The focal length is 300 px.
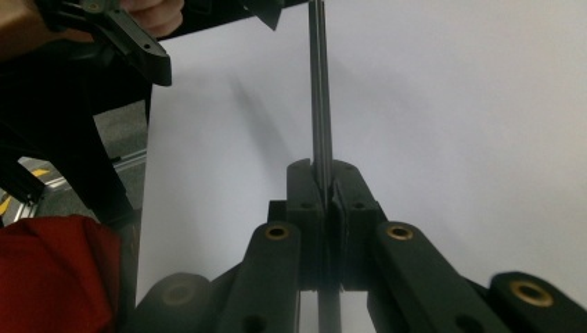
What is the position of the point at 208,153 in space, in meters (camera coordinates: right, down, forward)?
(-0.074, -0.011, 0.263)

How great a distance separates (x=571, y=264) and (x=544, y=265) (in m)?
0.012

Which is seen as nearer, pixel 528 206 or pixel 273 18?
pixel 528 206

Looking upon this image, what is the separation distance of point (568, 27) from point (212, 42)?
410mm

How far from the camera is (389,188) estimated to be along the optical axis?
8.08 inches

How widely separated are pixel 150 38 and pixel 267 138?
5.05 inches

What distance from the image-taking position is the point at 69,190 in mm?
1331

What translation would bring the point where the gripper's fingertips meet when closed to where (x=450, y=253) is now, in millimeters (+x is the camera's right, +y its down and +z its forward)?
(80, 43, 56)

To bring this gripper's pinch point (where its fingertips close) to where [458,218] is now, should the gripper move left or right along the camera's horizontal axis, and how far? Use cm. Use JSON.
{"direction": "right", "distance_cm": 9.2}

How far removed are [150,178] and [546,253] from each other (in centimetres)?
27.5

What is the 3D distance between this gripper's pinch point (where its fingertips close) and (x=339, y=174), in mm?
15

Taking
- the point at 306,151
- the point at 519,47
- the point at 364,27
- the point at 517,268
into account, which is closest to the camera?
the point at 517,268

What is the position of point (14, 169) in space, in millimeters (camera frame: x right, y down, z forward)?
(-1144, 18, 1227)

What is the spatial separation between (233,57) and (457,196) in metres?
0.305

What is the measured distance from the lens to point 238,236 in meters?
0.200

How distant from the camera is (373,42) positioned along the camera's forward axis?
1.134ft

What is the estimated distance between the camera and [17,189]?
4.054 feet

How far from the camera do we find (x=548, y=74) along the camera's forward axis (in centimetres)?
25.6

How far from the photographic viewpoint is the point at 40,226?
295 mm

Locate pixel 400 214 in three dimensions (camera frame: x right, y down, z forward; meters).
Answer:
(0.068, 0.031, 0.190)

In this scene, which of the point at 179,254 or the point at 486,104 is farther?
the point at 486,104

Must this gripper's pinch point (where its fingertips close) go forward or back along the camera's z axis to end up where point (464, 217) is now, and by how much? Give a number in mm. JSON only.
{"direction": "forward", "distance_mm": 69}

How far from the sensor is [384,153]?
227 millimetres

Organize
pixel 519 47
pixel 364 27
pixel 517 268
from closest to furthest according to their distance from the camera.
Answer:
pixel 517 268
pixel 519 47
pixel 364 27

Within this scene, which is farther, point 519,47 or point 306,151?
point 519,47

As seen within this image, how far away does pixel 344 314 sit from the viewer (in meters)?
0.156

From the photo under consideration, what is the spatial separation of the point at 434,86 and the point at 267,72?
17.4cm
